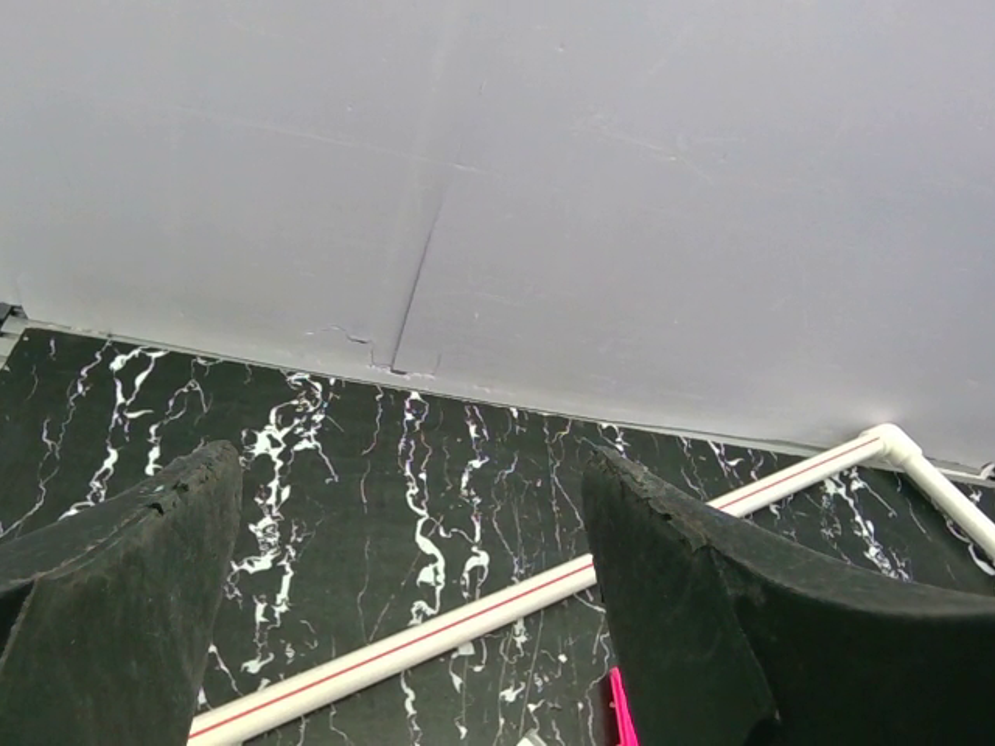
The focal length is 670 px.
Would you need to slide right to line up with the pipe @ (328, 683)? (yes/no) No
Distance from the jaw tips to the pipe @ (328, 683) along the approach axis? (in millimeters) Approx. 50 mm
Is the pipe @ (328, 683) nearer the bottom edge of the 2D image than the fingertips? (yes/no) Yes
